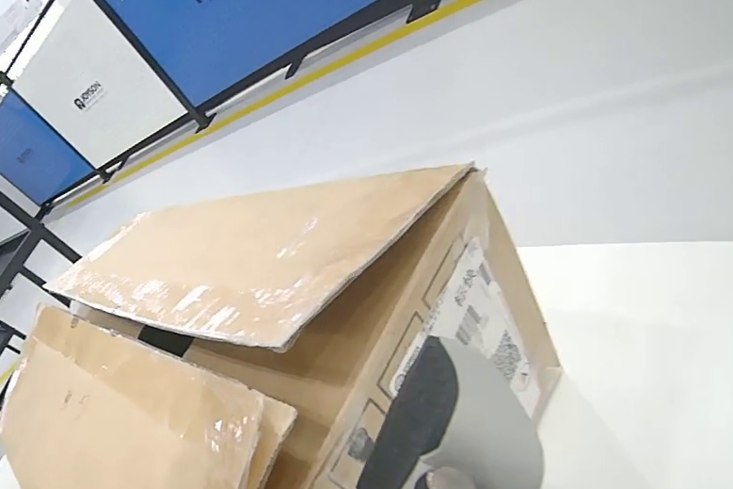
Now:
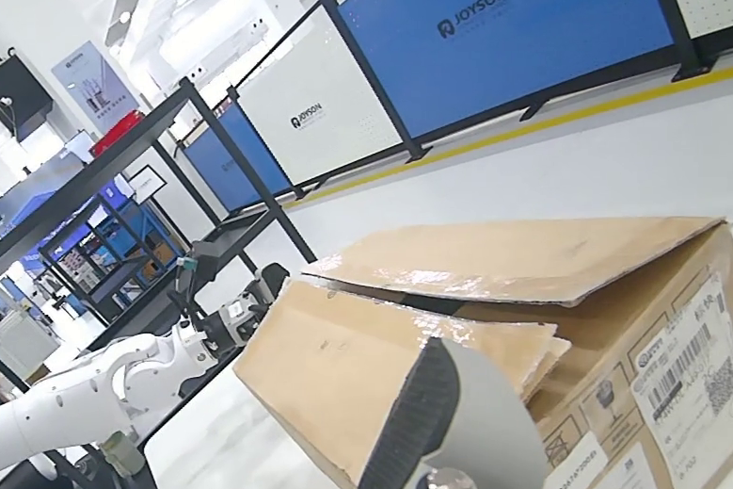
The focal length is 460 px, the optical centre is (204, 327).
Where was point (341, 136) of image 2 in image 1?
[129, 111]
